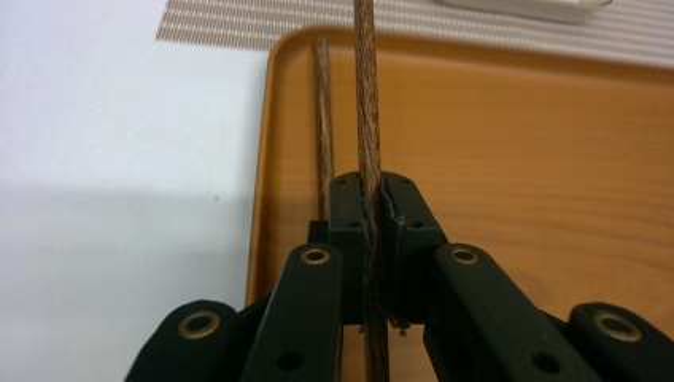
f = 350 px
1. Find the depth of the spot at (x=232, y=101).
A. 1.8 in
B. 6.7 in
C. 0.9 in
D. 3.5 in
B
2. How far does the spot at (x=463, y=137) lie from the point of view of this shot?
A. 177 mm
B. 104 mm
A
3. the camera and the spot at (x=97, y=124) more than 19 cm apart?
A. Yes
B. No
B
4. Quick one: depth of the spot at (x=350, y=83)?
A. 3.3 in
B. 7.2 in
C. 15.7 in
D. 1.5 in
B
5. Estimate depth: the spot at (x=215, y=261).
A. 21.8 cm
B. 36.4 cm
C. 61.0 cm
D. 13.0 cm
D
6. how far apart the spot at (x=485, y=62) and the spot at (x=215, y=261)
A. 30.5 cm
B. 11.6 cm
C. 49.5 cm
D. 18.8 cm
D
